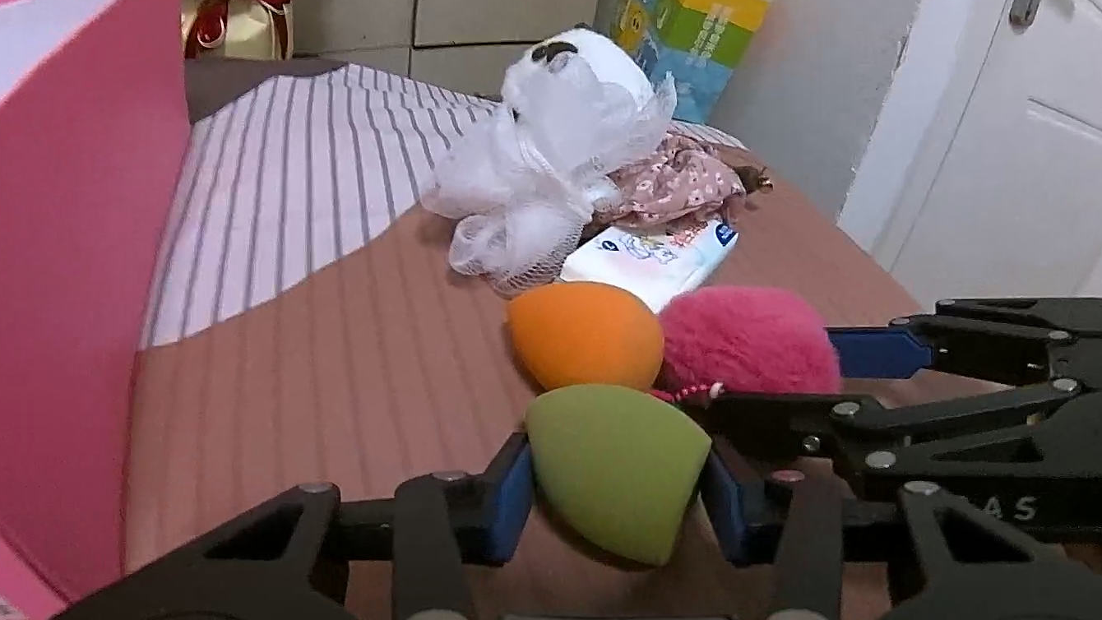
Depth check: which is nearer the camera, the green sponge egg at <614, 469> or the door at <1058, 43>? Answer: The green sponge egg.
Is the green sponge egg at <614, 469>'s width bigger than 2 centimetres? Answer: Yes.
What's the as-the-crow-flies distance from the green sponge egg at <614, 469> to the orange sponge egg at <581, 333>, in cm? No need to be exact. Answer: 6 centimetres.
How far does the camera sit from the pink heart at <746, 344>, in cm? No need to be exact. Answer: 18 centimetres.
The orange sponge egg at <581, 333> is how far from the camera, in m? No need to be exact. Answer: 0.18 metres.
